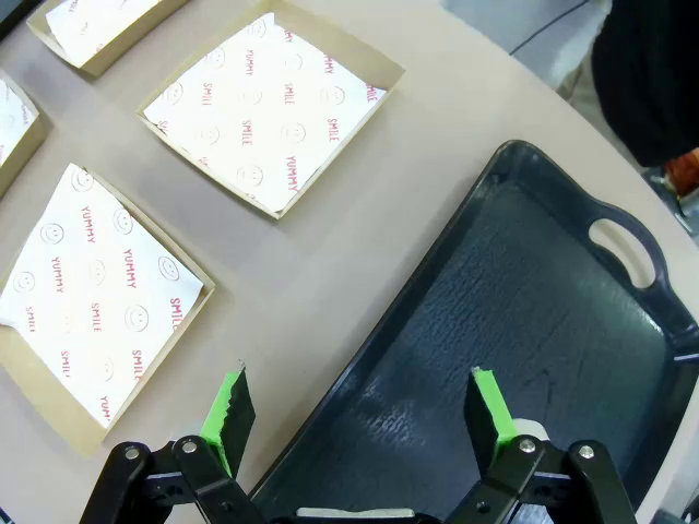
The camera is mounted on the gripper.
distance from camera to the surface at (199, 88) in centimetres? No need to be exact. about 25 cm
Give me the direct distance from the surface at (423, 380) to the dark tray at (525, 306). Use centimetres. No need to be exact. about 9 cm
At what distance from the camera does the bare worktop at (351, 273) appear in centimetres? No need to be exact. about 25 cm
